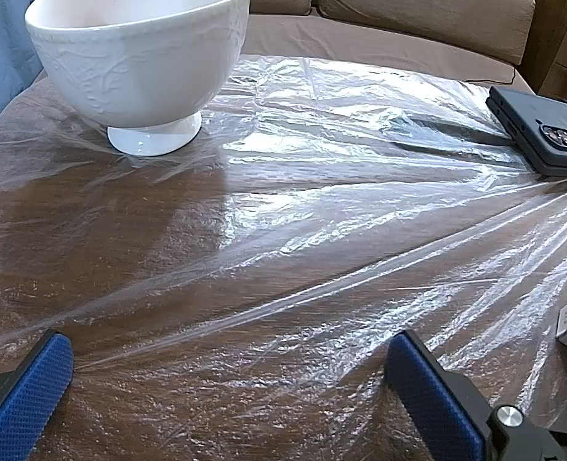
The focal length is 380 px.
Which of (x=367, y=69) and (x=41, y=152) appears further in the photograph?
(x=367, y=69)

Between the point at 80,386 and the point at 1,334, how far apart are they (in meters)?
0.034

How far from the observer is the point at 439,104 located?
0.198 meters

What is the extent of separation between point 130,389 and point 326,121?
139 mm

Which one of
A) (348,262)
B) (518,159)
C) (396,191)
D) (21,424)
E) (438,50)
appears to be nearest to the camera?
(21,424)

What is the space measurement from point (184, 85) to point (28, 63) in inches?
45.79

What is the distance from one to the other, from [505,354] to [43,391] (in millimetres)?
146

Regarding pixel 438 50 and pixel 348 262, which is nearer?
pixel 348 262

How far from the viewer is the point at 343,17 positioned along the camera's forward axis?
1192 millimetres

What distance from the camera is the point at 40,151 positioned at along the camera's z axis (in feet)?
0.468

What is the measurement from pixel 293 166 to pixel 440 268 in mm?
70

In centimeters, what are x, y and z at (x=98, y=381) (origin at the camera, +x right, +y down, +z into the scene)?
(-5.1, 4.4, 9.3)

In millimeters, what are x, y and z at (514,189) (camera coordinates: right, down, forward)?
(117, -20, 165)

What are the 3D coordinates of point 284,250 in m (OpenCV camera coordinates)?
(0.000, 0.007, 0.128)

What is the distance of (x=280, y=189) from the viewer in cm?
14.4

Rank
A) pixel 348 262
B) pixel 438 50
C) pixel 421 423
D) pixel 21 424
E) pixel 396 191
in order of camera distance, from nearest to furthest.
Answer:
pixel 21 424
pixel 421 423
pixel 348 262
pixel 396 191
pixel 438 50

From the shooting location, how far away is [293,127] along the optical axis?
0.550 feet

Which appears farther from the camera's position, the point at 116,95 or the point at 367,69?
the point at 367,69

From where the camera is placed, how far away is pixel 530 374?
110 mm

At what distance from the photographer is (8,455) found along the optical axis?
0.055m

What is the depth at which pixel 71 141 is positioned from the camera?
14.8cm

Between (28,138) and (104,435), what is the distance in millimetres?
140

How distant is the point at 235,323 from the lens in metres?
0.111
